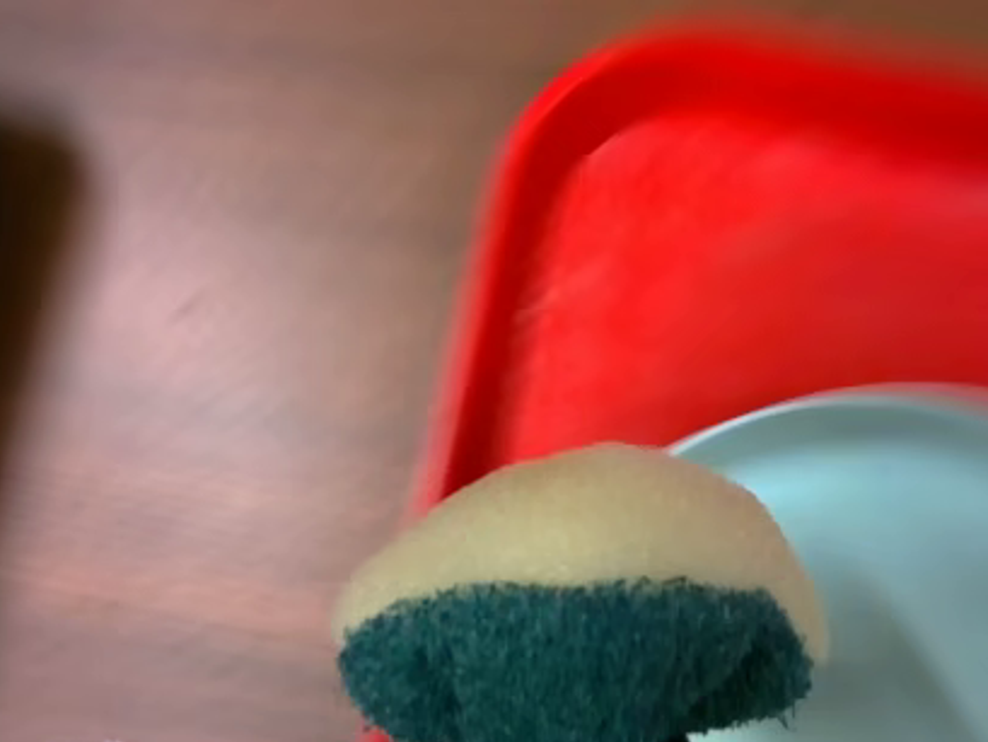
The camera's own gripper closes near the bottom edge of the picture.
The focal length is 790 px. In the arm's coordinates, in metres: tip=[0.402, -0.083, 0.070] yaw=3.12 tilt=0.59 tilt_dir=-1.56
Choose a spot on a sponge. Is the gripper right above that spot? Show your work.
Sponge: at (576, 641)
Going straight down, the gripper lands at: (575, 716)
Offset right in the picture ≈ 0.001 m
Offset up in the picture ≈ 0.012 m
Picture right, in the arm's axes = (cos(yaw), sin(yaw)) = (cos(3.12), sin(3.12)) = (-1.000, 0.022)
Picture up, in the arm's axes = (-sin(yaw), cos(yaw)) = (-0.022, -1.000)
Move = offset right · picture right + offset up · picture up = 0.001 · (-1.000, 0.022) + 0.012 · (-0.022, -1.000) = (-0.001, -0.012) m
New position = tip + move = (0.402, -0.083) + (-0.001, -0.012) = (0.401, -0.095) m
Length of the move = √((-0.001)² + (-0.012)²) = 0.012 m
Lined up (within 0.02 m)? 0.012 < 0.02, so yes
